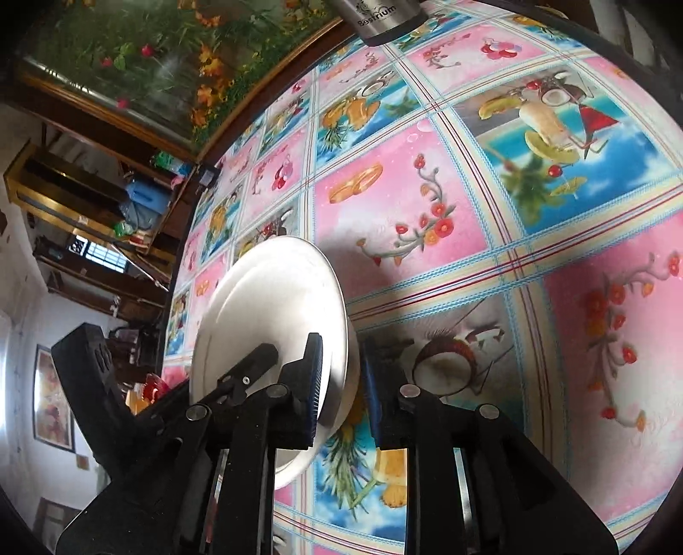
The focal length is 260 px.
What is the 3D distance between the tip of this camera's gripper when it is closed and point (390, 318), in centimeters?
3.6

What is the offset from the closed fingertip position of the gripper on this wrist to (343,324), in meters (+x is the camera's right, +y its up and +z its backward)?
(0.001, 0.019, 0.030)

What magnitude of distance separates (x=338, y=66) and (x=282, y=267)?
1.352 feet

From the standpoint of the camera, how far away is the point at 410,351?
0.132m

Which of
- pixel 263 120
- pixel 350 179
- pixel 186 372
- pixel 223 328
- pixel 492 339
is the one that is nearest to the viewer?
pixel 492 339

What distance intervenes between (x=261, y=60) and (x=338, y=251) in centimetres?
128.3

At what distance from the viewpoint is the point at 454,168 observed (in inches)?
5.79

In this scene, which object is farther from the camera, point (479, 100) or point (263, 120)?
point (263, 120)

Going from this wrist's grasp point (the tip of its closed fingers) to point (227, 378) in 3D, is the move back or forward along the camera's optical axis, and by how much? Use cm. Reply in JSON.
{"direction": "forward", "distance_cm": 2.4}

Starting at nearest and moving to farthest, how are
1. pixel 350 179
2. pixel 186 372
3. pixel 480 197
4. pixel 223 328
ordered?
pixel 480 197 < pixel 223 328 < pixel 350 179 < pixel 186 372

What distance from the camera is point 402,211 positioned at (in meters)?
0.166

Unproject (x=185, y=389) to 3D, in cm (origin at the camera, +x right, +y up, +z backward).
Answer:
(-12.3, -8.9, -17.2)

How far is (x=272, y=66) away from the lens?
0.912 meters

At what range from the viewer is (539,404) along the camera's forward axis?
7.9cm

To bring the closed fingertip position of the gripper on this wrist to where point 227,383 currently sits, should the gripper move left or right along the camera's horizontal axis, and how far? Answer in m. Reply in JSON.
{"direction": "left", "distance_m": 0.071}

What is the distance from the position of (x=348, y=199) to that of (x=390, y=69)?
0.654 ft

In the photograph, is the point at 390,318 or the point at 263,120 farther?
the point at 263,120

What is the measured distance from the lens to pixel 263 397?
0.073 m

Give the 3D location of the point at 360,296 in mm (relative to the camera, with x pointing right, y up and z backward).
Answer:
(14, -11, -166)

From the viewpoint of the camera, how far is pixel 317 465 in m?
0.138

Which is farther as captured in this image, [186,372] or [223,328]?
[186,372]

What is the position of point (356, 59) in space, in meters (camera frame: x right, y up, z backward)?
(0.030, 0.360, -0.317)

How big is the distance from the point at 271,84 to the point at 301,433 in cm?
134.5

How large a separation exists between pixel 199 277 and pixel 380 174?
342 millimetres

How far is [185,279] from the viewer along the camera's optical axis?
0.466 metres

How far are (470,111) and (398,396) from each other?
0.195m

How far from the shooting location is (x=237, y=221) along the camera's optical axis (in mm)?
356
